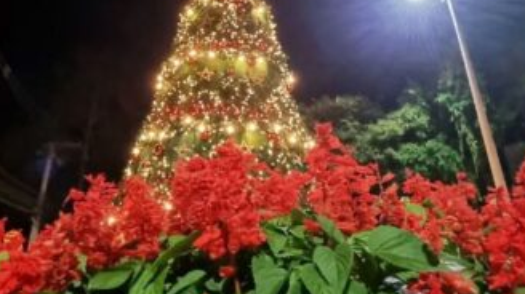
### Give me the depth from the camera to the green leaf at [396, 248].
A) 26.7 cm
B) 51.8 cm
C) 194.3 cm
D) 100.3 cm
B

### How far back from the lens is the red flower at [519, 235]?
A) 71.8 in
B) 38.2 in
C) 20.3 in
C

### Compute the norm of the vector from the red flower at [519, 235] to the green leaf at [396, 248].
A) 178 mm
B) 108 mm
B

